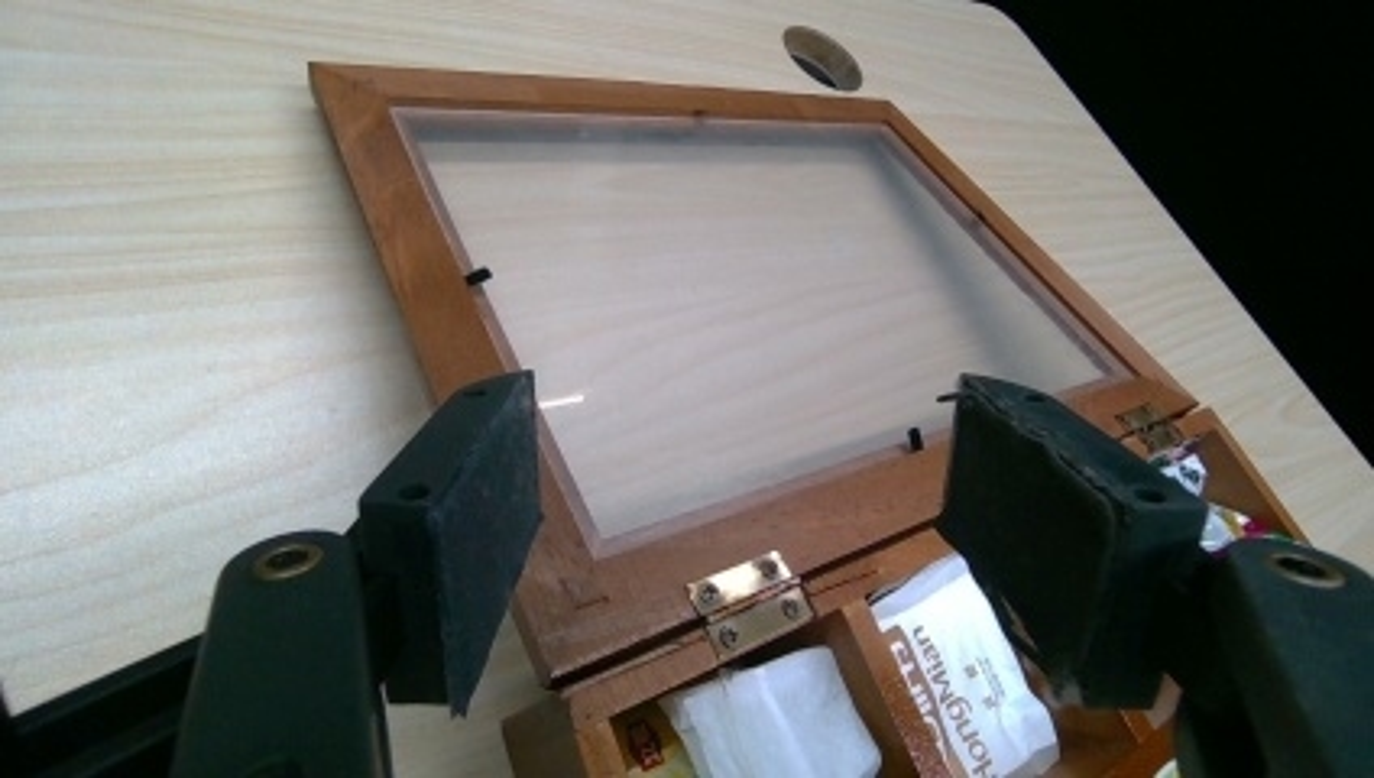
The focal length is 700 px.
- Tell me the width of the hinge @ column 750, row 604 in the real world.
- ~1.6 cm.
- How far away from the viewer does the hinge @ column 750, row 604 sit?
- ~14.0 cm.
